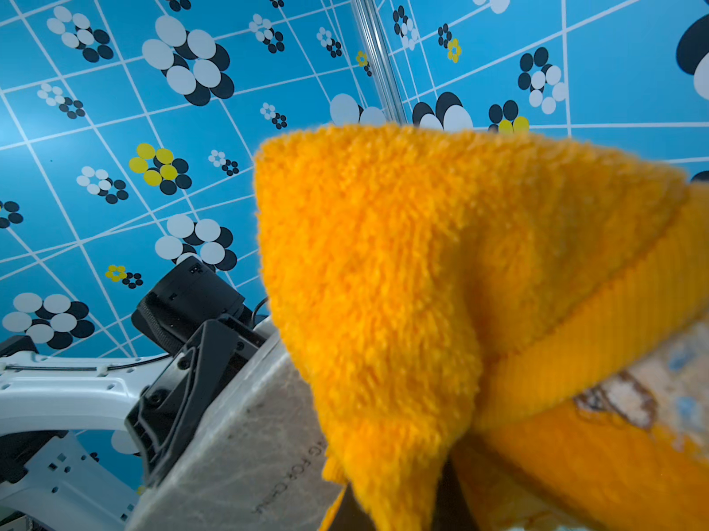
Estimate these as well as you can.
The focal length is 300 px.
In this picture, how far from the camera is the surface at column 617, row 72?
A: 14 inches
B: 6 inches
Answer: A
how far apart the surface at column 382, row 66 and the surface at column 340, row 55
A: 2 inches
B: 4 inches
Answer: B
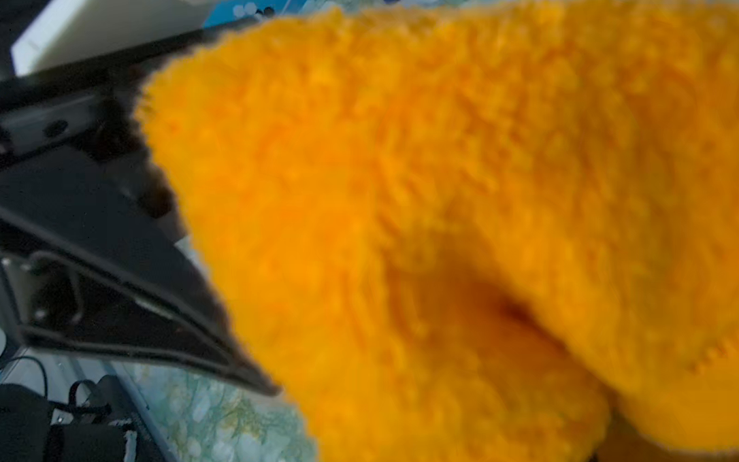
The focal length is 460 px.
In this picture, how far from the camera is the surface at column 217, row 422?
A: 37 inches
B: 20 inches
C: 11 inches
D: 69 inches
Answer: B
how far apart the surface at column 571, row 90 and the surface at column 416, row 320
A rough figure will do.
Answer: 1 inch.
